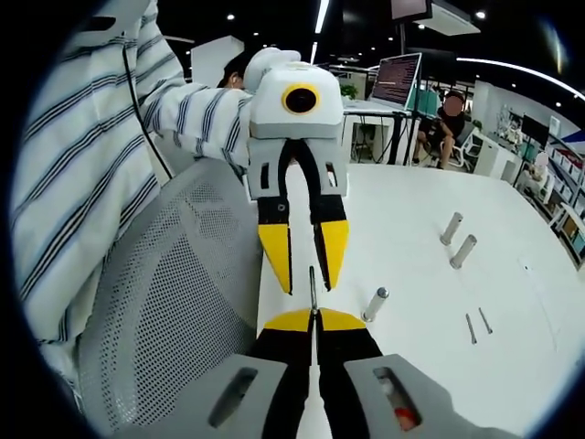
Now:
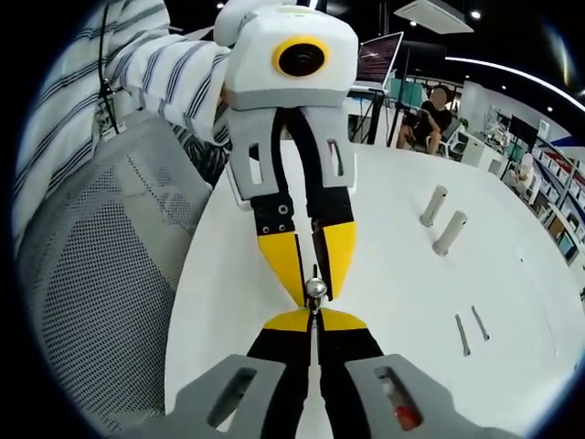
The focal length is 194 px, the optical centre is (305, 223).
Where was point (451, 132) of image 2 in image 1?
[465, 136]
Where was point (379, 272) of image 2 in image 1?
[410, 284]
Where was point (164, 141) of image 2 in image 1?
[222, 174]
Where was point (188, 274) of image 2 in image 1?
[265, 294]
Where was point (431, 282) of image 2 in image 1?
[448, 290]
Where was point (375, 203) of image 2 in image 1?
[404, 226]
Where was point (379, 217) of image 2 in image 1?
[408, 239]
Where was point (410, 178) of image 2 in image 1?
[431, 199]
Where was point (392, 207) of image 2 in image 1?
[418, 229]
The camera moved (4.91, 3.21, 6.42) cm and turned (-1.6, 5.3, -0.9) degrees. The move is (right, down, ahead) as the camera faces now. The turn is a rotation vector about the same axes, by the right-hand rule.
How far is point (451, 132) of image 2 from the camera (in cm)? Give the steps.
Same point in image 1: (465, 136)
Lens distortion: too large to triangulate
Depth ≈ 152.8 cm
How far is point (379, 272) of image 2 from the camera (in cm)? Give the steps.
Same point in image 1: (410, 284)
Lens distortion: too large to triangulate
Depth ≈ 19.8 cm
